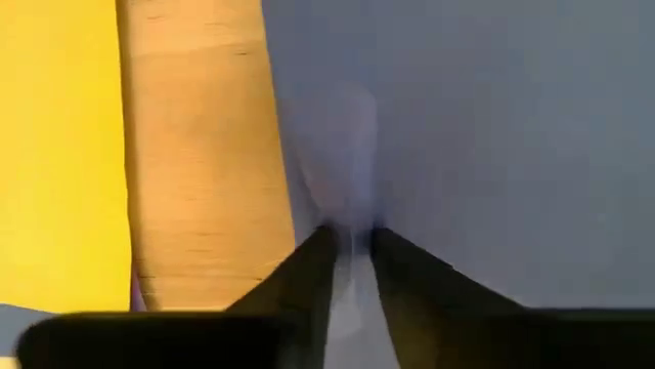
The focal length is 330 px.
up/down move to align with the yellow sheet at (64, 232) (tool frame)	Up by 0.3 cm
estimated depth of the yellow sheet at (64, 232)	10.9 cm
left/right shift for the yellow sheet at (64, 232)	Left by 9.7 cm
